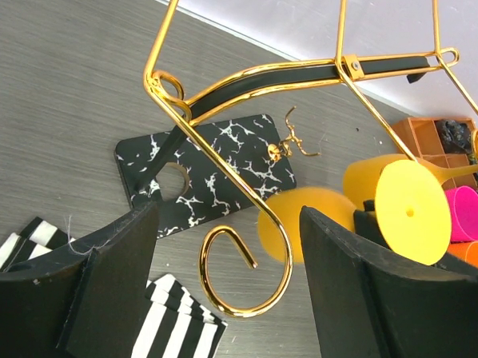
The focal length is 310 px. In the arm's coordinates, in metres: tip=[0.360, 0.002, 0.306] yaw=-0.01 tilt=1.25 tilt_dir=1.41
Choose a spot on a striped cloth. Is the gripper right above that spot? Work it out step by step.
Striped cloth: at (180, 332)
Spot straight below the gripper: (134, 253)
Gap right in the image ≈ 0.064 m
Gap up in the image ≈ -0.094 m
Image right, in the arm's axes = (cos(yaw), sin(yaw)) = (cos(-0.01), sin(-0.01)) = (1.000, -0.010)
Image up, in the arm's axes = (-sin(yaw), cos(yaw)) = (0.010, 1.000)
Move = gap right × image right + gap up × image up = 0.064 × (1.000, -0.010) + (-0.094) × (0.010, 1.000) = (0.063, -0.095) m
New position = tip + move = (0.360, 0.002) + (0.063, -0.095) = (0.423, -0.093) m
Length of the move = √(0.063² + (-0.095)²) = 0.114 m
Lined up (within 0.02 m)? 0.114 ≥ 0.02, so no
